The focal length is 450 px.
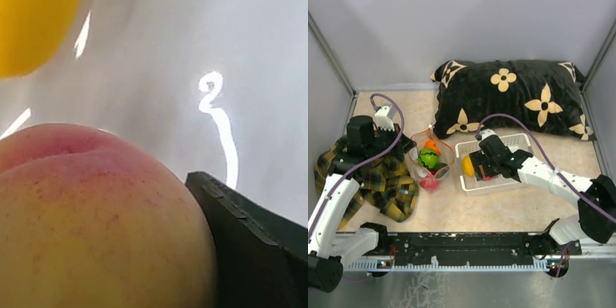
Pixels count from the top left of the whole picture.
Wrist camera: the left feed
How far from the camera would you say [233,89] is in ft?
0.73

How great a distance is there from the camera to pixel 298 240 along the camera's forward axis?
3.76 inches

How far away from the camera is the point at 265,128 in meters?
0.23

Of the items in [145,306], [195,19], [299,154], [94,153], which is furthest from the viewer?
[299,154]

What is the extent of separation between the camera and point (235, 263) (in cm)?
11.4

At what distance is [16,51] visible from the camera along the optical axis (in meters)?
0.16

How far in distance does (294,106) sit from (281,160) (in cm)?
2.7

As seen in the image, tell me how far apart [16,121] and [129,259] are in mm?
147

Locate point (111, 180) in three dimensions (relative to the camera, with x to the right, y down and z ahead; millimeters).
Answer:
(-10, 6, 100)

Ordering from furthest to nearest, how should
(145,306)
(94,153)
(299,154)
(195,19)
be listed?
1. (299,154)
2. (195,19)
3. (94,153)
4. (145,306)

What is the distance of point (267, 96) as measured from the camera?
22.4cm

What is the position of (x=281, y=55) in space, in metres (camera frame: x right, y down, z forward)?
(0.059, -0.047, 0.219)

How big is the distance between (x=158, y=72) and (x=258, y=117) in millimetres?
54

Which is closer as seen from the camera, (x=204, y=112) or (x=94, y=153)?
(x=94, y=153)

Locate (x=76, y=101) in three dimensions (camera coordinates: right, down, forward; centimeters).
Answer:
(-3.8, -2.6, 21.8)

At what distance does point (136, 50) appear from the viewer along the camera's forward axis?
0.21 metres

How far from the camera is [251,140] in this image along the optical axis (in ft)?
0.76

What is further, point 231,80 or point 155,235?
point 231,80

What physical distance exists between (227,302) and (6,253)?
61 millimetres

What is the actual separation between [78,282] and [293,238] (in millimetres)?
44

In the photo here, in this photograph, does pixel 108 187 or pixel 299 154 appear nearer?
pixel 108 187

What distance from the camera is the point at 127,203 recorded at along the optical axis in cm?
9.7
